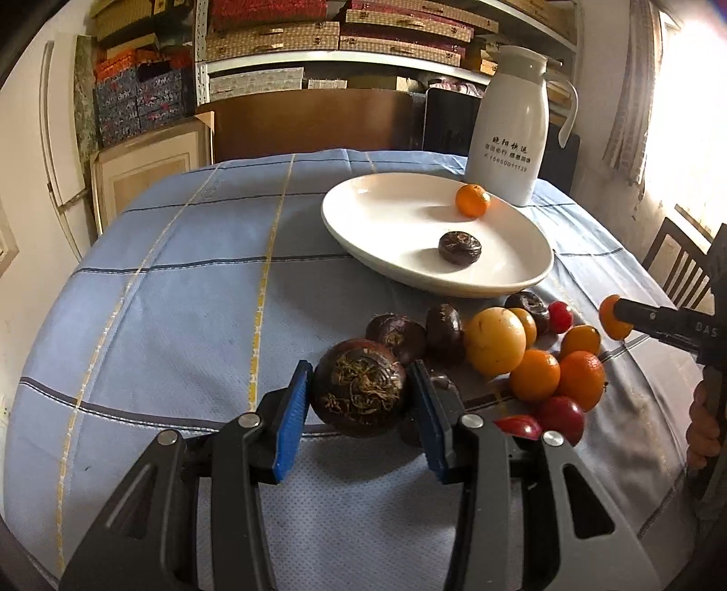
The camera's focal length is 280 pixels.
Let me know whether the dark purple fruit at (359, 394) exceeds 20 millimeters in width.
Yes.
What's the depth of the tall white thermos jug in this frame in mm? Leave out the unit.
343
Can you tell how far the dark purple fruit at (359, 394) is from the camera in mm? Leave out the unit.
98
